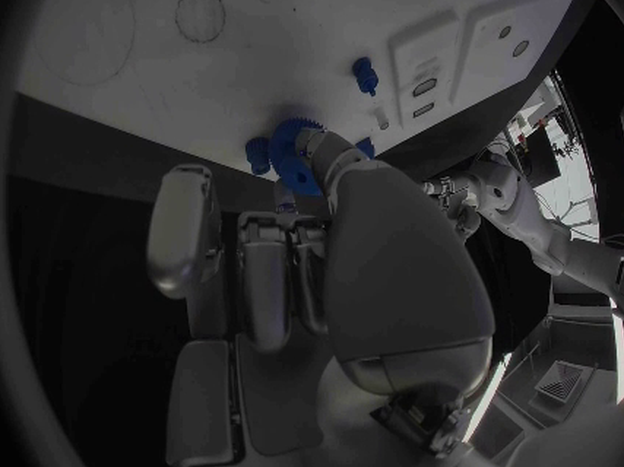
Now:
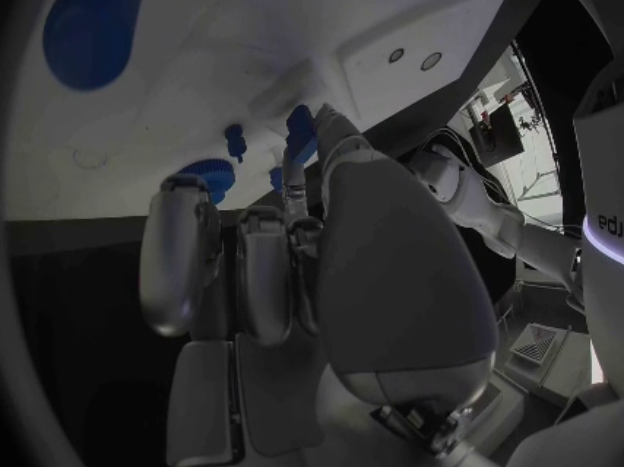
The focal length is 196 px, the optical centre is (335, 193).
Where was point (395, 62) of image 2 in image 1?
[502, 38]
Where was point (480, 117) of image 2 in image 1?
[516, 140]
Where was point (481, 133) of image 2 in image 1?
[518, 157]
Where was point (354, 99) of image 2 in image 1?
[464, 69]
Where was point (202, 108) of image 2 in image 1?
[360, 11]
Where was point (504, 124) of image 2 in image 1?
[540, 149]
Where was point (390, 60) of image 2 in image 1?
[500, 36]
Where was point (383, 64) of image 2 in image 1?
[495, 38]
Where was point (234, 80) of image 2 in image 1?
out of view
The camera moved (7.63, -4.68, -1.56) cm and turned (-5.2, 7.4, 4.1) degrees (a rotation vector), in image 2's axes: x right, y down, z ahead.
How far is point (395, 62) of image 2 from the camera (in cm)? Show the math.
Match in image 1: (502, 38)
Lens distortion: too large to triangulate
Depth by eye ≈ 13.7 cm
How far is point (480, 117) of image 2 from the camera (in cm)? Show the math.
Match in image 1: (516, 140)
Lens distortion: too large to triangulate
Depth by eye ≈ 130.9 cm
